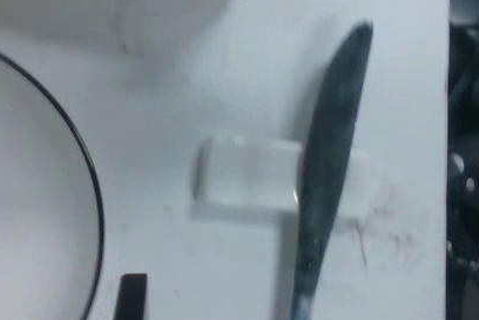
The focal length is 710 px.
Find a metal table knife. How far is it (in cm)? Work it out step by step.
Location: (335, 117)
Opposite edges: (299, 211), (335, 218)
Apparent span = sqrt((335 - 299)**2 + (218 - 211)**2) = 37 px
Physical span ~ 1.5 cm
Distance = focal length * physical span / apparent span = 710 * 1.5 / 37 = 28.8 cm
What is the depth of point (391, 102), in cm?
32.4
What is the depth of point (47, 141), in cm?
30.7
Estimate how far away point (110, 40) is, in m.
0.322
